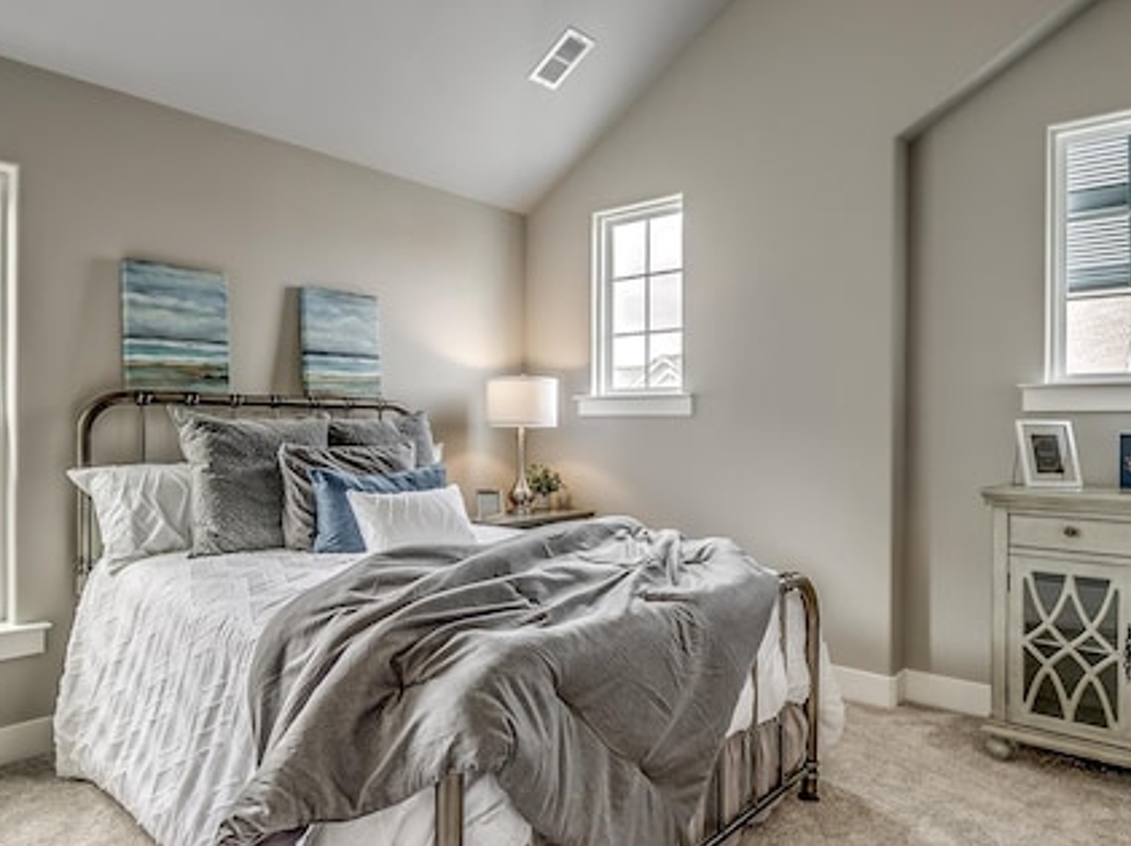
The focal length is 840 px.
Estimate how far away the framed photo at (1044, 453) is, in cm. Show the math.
Opposite edges: (1048, 419), (1048, 487)
Actual size ~ 25.2 cm
Size in the image = 487 - 419 = 68 px
Depth = focal length * actual size / size in the image = 840 * 25.2 / 68 = 311.3 cm
